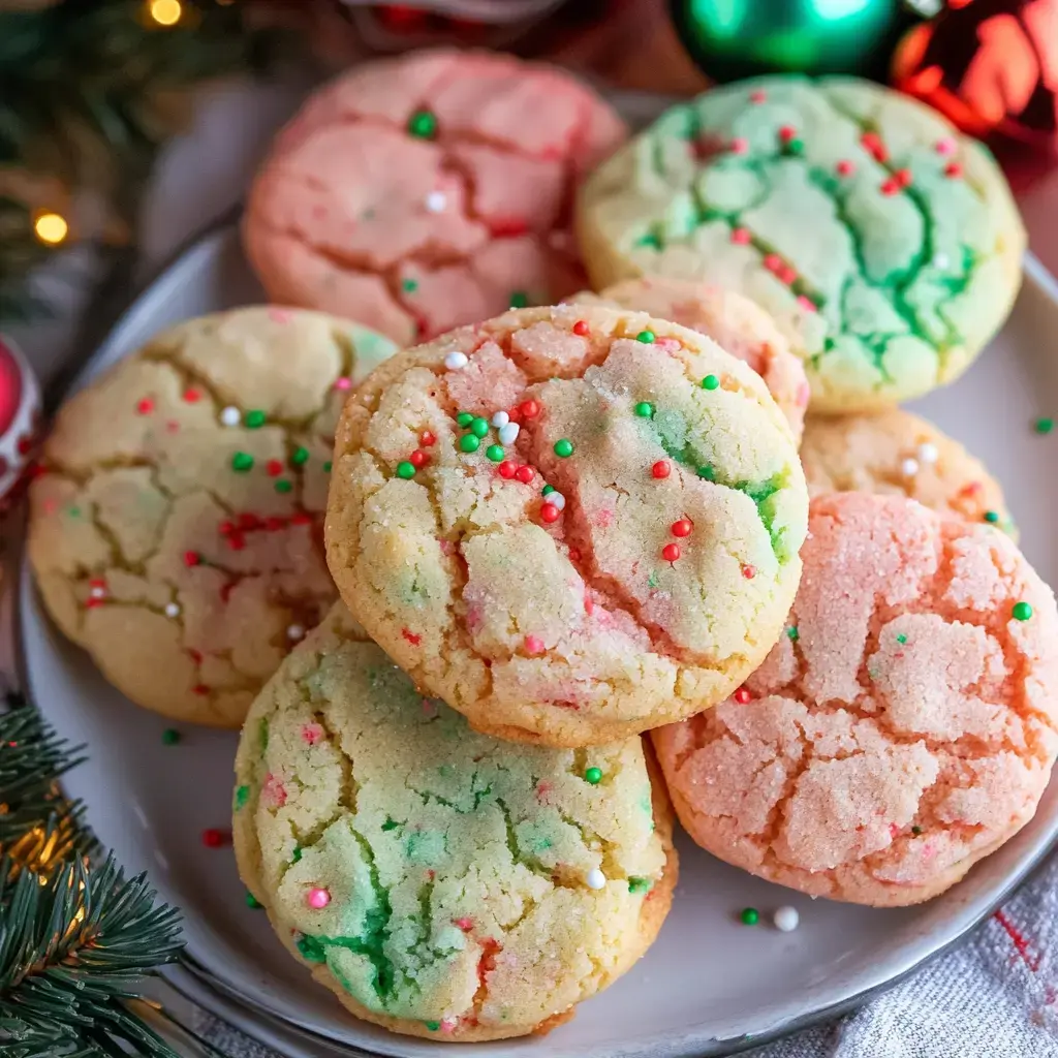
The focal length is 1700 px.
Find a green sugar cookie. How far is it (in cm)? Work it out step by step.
Location: (822, 225)
Opposite edges: (610, 159), (1016, 292)
Size in pixels = sqrt((1016 - 610)^2 + (292 - 159)^2) = 427 px
Physical size: about 7.4 cm
Depth = focal length * physical size / size in pixels = 1700 * 7.4 / 427 = 29.5 cm
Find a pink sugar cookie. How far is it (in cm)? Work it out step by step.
Location: (428, 190)
Opposite edges: (247, 251), (624, 127)
Size in pixels = sqrt((624 - 247)^2 + (251 - 127)^2) = 397 px
Physical size: about 7.3 cm
Depth = focal length * physical size / size in pixels = 1700 * 7.3 / 397 = 31.3 cm
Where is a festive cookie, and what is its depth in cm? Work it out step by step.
Location: (567, 521)
Opposite edges: (331, 495), (796, 550)
Size in pixels = sqrt((796 - 331)^2 + (550 - 495)^2) = 468 px
Physical size: about 6.9 cm
Depth = focal length * physical size / size in pixels = 1700 * 6.9 / 468 = 25.1 cm
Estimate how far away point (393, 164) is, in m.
0.31
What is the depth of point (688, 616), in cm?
24.4
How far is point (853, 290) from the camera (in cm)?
29.1
